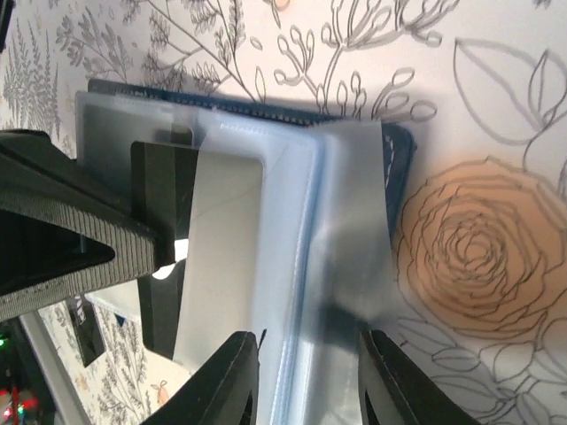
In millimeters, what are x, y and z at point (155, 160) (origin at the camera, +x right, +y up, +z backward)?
(-44, 18, -135)

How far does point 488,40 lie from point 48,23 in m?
0.282

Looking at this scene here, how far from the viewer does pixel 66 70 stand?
0.794 ft

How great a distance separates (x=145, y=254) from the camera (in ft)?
0.452

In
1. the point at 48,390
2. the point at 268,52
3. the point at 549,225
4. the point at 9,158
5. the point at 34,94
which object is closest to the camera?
the point at 549,225

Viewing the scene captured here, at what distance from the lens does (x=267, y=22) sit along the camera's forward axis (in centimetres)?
11.7

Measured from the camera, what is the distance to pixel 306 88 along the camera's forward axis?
0.354 feet

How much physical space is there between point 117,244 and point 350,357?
0.292ft

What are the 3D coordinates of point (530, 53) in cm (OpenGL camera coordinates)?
(4.6, 3.0, -6.9)

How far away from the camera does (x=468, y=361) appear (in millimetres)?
83

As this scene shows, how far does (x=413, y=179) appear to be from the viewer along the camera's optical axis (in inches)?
3.46

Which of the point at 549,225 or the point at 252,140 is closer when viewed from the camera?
the point at 549,225

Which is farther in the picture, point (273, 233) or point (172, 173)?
point (172, 173)

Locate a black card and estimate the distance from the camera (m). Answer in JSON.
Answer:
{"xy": [154, 310], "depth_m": 0.153}

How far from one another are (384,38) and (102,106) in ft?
0.368

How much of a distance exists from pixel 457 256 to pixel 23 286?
0.148 metres

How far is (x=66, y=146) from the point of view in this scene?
0.846ft

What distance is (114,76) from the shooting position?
0.641 feet
